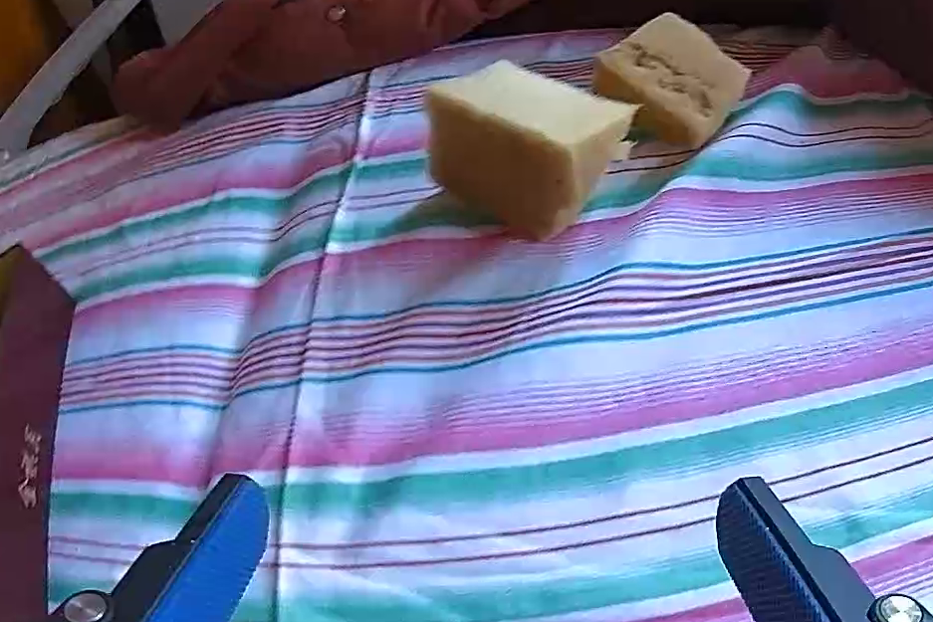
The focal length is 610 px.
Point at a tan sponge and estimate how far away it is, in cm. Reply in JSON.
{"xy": [519, 143], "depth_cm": 23.9}
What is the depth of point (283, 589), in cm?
19.4
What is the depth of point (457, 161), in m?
0.272
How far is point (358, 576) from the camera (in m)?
0.195
